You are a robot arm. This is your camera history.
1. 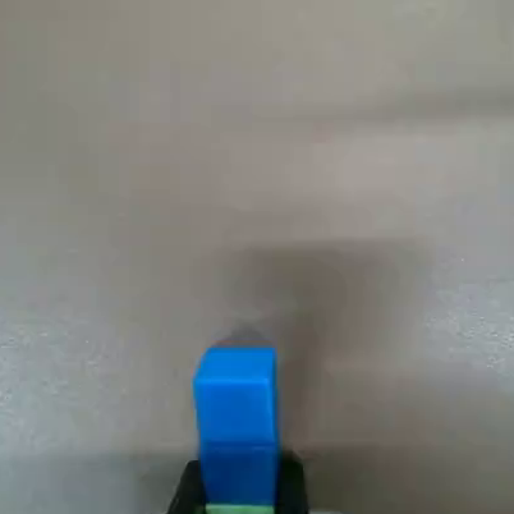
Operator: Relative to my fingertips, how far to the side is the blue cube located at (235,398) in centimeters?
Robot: That's 0.1 centimetres to the left.
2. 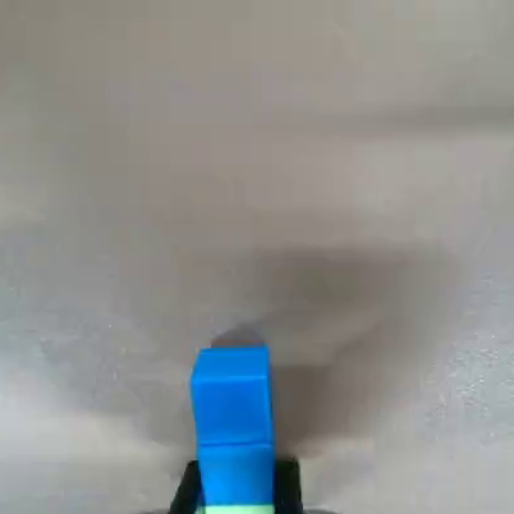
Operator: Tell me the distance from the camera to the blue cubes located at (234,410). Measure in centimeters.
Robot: 12.2 centimetres.
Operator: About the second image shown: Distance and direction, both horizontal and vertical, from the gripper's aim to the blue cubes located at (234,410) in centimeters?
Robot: 0.1 centimetres to the left and 3.3 centimetres up in the end effector's frame.
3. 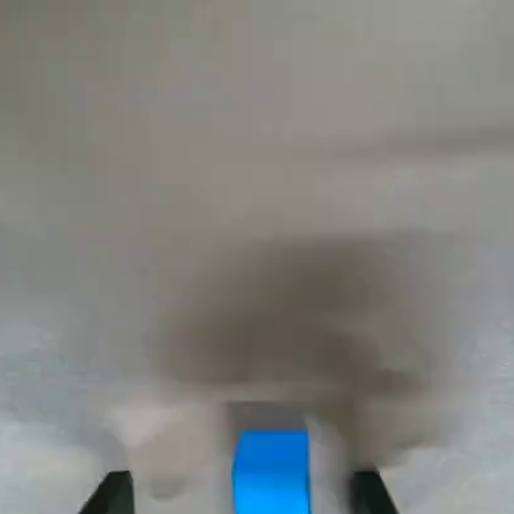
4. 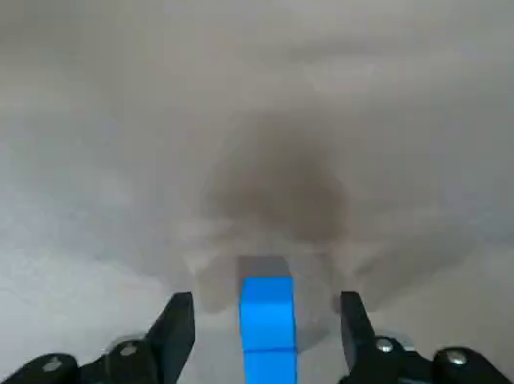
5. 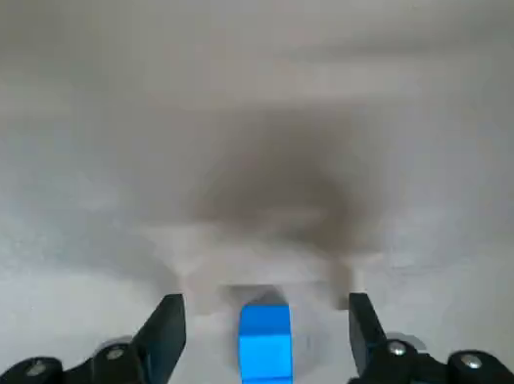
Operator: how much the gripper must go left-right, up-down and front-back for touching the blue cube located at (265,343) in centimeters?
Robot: 0.1 centimetres to the left, 0.7 centimetres down and 1.8 centimetres back, gripper frame.
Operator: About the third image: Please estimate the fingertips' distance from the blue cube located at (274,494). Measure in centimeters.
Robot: The gap is 3.7 centimetres.
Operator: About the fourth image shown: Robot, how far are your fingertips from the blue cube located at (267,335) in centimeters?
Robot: Looks like 1.9 centimetres.
